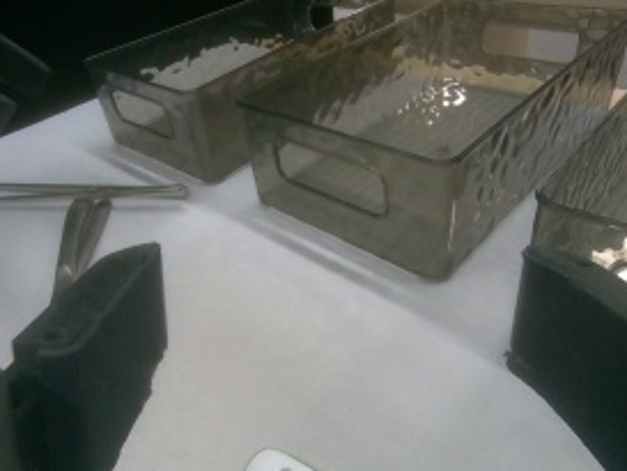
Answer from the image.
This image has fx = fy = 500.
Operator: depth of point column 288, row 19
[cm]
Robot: Roughly 57.8 cm from the viewpoint.
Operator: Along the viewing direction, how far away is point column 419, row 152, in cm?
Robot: 38.6 cm or so.
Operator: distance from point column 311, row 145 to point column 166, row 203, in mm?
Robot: The distance is about 144 mm.
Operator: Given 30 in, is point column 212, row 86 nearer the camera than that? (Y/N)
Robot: Y
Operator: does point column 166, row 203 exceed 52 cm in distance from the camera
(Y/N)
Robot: N
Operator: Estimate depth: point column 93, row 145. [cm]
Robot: The camera is 46.3 cm from point column 93, row 145.
